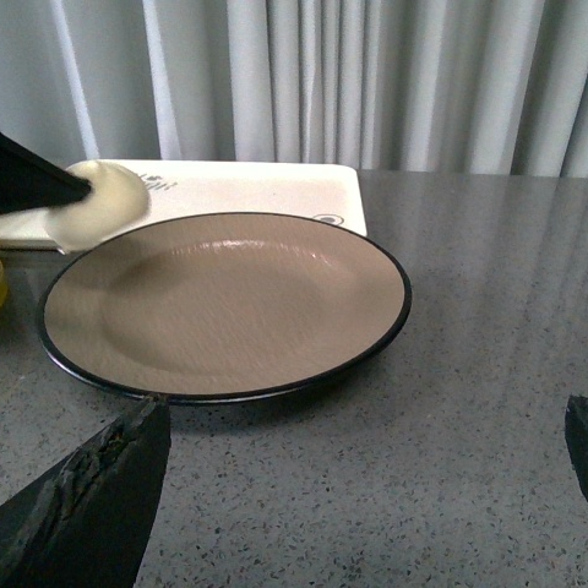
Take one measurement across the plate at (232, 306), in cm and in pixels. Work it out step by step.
Real size ≈ 21.0 cm
Edges: (38, 321), (410, 294)
Size in pixels = sqrt((410 - 38)^2 + (321 - 294)^2) = 373 px
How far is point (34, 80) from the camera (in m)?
0.708
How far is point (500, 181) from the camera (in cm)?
66.4
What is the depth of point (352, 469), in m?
0.239
